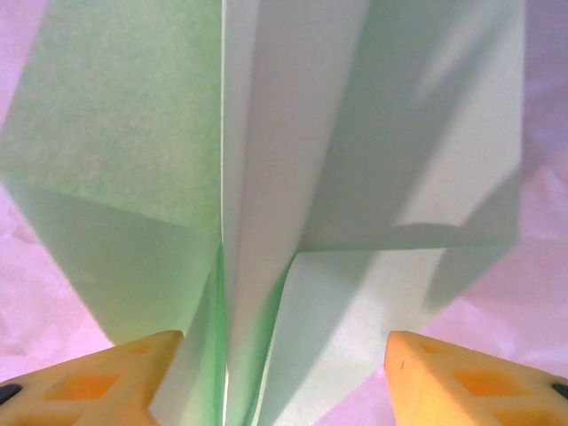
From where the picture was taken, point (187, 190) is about ten centimetres away.
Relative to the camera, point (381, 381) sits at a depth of twelve centimetres.
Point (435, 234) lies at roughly ten centimetres from the camera.
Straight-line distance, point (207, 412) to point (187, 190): seven centimetres.
